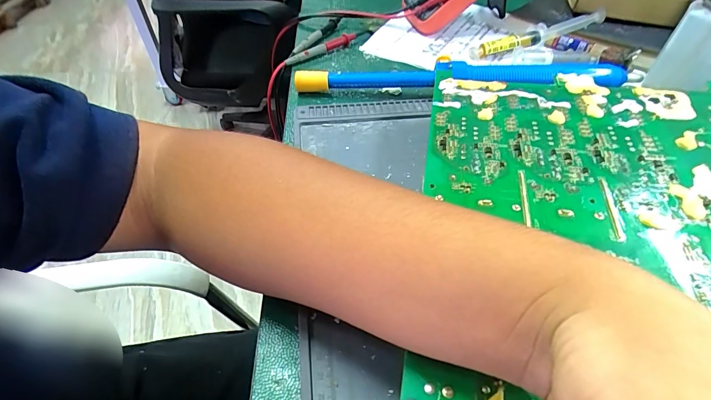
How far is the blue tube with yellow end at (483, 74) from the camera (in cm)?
36.4
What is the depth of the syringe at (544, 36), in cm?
43.5
